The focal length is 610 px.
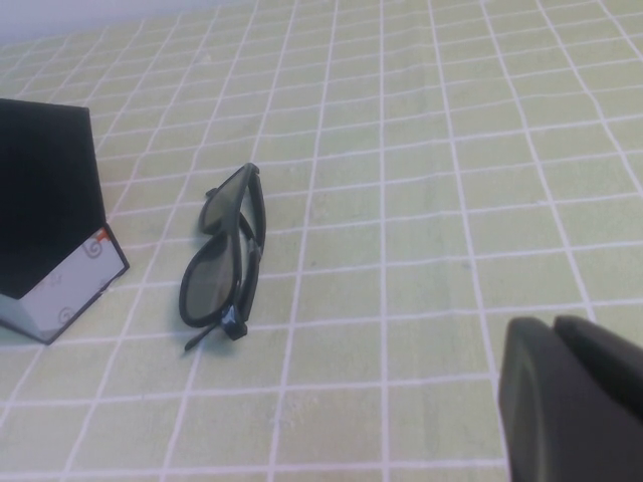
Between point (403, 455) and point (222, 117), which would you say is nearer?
point (403, 455)

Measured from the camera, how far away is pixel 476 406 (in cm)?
27.6

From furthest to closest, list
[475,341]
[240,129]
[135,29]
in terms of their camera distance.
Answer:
[135,29]
[240,129]
[475,341]

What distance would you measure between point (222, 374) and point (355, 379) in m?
0.07

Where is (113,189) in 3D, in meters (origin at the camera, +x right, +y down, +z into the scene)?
(-0.162, -0.051, 0.482)

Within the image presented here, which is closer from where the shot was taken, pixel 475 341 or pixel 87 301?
pixel 475 341

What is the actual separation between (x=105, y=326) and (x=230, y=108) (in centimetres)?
25.8

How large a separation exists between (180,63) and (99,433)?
0.45 meters

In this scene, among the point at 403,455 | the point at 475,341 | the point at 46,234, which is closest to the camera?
the point at 403,455

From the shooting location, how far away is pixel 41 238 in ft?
1.14

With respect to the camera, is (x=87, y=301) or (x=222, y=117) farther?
(x=222, y=117)

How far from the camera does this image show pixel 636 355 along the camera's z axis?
98mm

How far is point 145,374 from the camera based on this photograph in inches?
12.91

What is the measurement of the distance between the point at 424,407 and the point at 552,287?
98 mm

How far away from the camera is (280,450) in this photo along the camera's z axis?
0.28 meters

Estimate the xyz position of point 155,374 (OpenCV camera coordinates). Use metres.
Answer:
(-0.087, 0.064, 0.326)

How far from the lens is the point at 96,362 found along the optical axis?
13.47 inches

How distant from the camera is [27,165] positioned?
33.7 centimetres

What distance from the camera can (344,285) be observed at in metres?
0.35

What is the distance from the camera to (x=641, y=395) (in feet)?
0.29

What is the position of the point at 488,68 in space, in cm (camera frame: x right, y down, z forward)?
(14.0, -15.3, 50.7)

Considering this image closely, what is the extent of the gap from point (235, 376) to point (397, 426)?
0.292 ft

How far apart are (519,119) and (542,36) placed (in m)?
0.13
